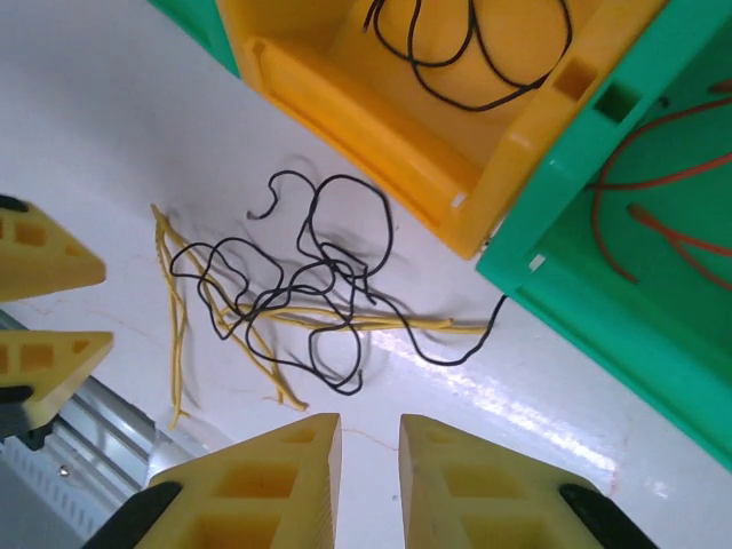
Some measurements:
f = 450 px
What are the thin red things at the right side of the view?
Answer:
They are pieces of red cord or string.
Which object has the greater depth, point (410, 432) or point (701, 443)?
Answer:
point (701, 443)
Pick the nearer of point (61, 23) and the yellow bin near (366, 120).
Answer:
yellow bin near (366, 120)
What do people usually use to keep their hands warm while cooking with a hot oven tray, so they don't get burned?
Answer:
Oven mitts
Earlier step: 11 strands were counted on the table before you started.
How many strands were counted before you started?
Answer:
11 strands
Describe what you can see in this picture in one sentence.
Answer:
Black and yellow cords lie tangled on a white surface beside an orange-yellow bin holding black cord and a green bin holding red cords, with yellow gripper fingers at the edges.
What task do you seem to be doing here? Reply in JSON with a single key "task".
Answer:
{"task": "sorting cords by colour into bins"}
